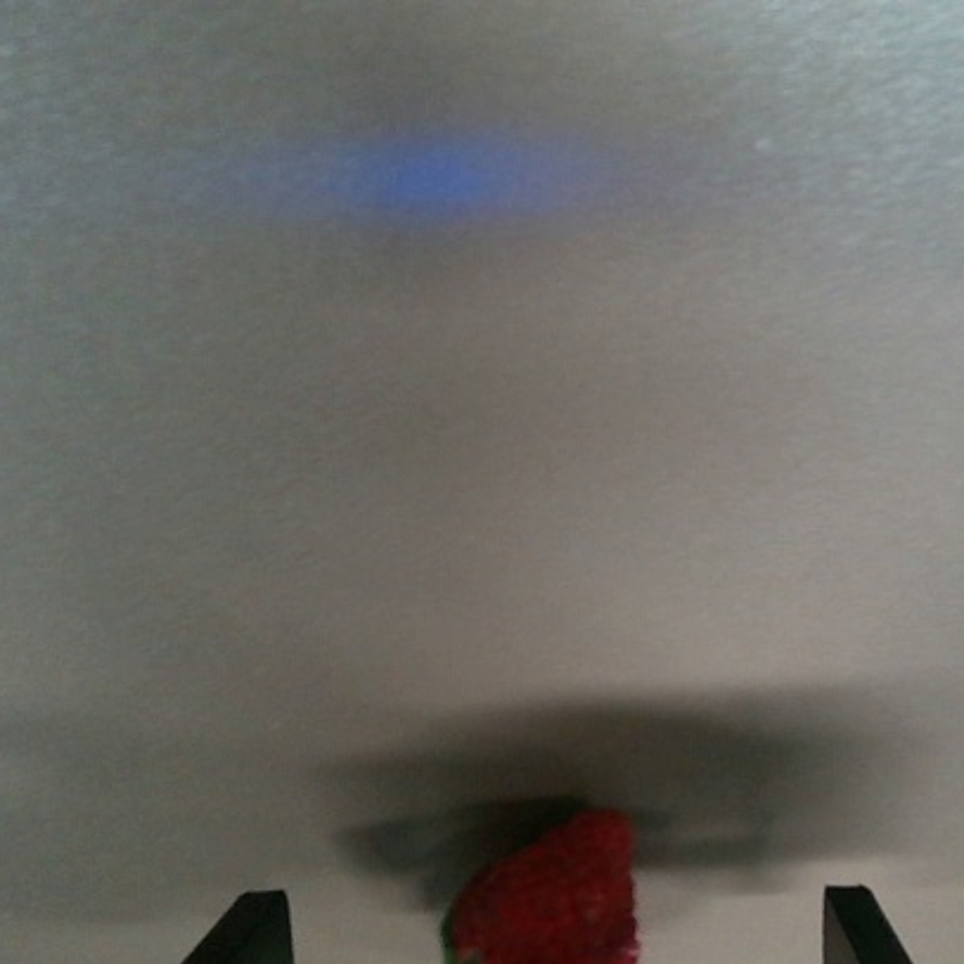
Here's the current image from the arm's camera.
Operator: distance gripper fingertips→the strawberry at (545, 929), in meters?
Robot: Something like 0.019 meters.
